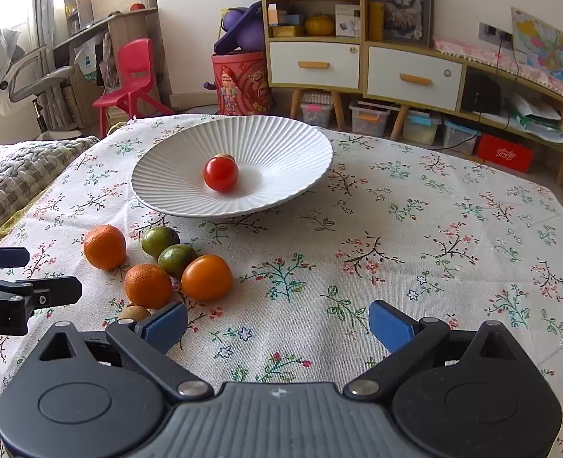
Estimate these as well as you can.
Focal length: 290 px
the spot at x=129, y=44 vs the spot at x=83, y=146 depth delta - 669 millimetres
the spot at x=249, y=39 vs the spot at x=159, y=304 depth delta - 828 millimetres
the spot at x=483, y=248 vs the spot at x=100, y=341 depth delta - 158 millimetres
lens-to-spot at x=81, y=34 distance - 1136 millimetres
point-to-point distance the spot at x=249, y=39–the spot at x=483, y=248 - 1175 millimetres
